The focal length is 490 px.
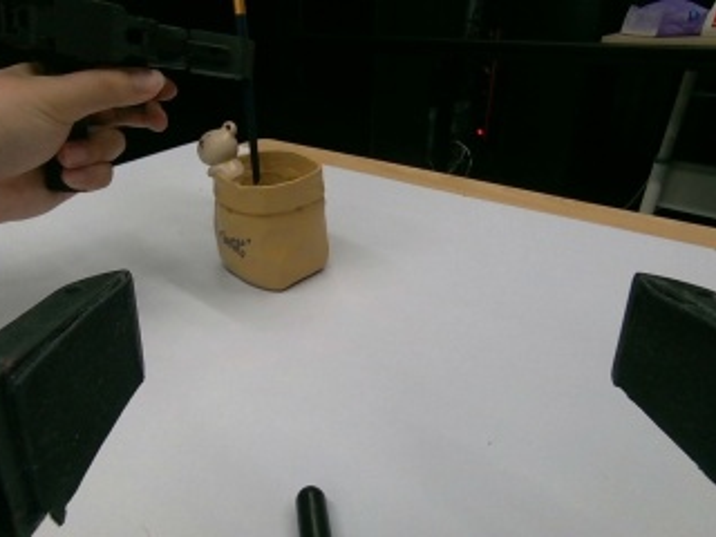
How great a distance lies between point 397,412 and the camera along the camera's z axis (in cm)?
23.5

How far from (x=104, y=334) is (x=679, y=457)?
0.766 feet

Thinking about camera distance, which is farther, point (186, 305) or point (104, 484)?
point (186, 305)

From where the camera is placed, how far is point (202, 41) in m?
0.292

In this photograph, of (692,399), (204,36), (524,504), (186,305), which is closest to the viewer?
(692,399)

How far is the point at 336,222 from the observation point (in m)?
0.430

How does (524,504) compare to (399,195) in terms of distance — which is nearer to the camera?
(524,504)

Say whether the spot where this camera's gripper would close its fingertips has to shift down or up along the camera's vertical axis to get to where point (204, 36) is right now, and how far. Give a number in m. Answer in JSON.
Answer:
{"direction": "up", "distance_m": 0.149}

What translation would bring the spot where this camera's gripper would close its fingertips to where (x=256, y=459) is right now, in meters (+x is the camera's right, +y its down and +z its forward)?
(-0.048, 0.078, 0.099)

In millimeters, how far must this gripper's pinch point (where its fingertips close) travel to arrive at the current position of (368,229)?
305

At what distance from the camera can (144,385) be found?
0.827 feet

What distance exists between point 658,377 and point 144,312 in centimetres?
30.0

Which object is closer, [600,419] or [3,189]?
[600,419]

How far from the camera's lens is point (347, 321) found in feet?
0.986

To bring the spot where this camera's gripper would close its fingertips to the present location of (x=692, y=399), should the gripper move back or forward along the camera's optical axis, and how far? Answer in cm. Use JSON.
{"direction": "back", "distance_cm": 3.6}

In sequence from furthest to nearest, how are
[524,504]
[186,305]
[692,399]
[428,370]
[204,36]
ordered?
[186,305]
[204,36]
[428,370]
[524,504]
[692,399]

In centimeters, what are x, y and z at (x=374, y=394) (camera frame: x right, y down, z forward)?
(0.8, 6.4, 24.6)

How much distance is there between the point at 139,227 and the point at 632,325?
0.427 meters

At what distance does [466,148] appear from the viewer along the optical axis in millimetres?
1999

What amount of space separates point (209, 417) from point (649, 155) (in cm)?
171.9

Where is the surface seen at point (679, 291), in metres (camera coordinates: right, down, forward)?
(0.052, 0.004, 0.081)

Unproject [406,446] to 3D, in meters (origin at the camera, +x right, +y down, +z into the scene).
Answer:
(0.021, 0.079, 0.218)

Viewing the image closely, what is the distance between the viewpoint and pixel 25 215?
0.964 feet

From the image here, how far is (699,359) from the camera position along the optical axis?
7.5 cm

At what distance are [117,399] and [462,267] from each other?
0.302 m

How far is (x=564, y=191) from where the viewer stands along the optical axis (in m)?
1.688

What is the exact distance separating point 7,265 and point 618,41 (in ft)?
3.915
